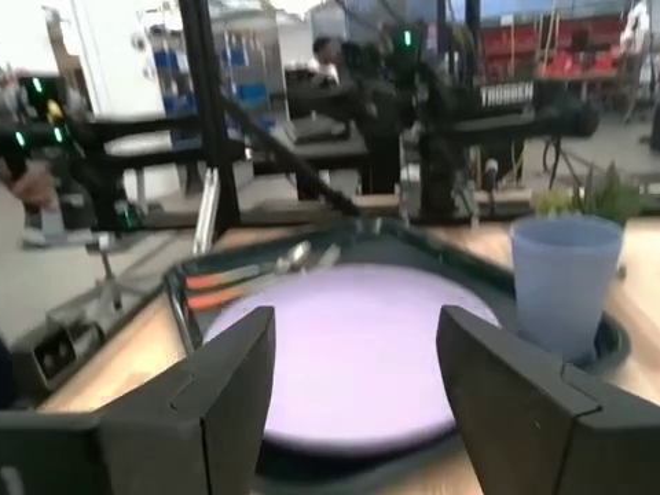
The Euclidean distance from the plate at 351,344 to the point at 293,442 measures one hundred forty-seven millimetres.
The plate at 351,344 sits four hundred twenty millimetres from the camera.
Measured from the camera, the point at 150,228 is eight hundred thirty-six millimetres away.
Between the point at 150,228 and the point at 165,374, the distance is eight hundred thirty-one millimetres.
In this image, the depth of the point at 165,374 is roughly sixty-nine millimetres.
The depth offset of the point at 523,135 relative to the point at 116,363 is two hundred eighty-five millimetres.
